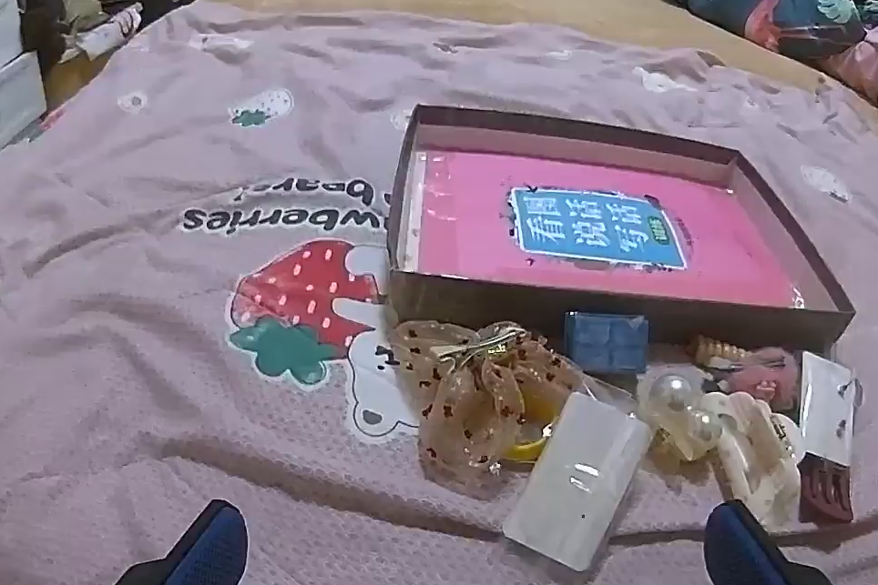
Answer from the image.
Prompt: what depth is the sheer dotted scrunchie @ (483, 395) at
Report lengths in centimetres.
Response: 24.2

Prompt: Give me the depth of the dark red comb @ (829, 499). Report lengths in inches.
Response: 9.7

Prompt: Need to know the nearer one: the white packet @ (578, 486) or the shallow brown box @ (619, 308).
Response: white packet

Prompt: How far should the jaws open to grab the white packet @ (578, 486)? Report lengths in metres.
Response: 0.040

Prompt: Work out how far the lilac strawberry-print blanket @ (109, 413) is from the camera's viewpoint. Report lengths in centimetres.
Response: 24.3

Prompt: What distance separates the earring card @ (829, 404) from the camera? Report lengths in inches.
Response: 10.8

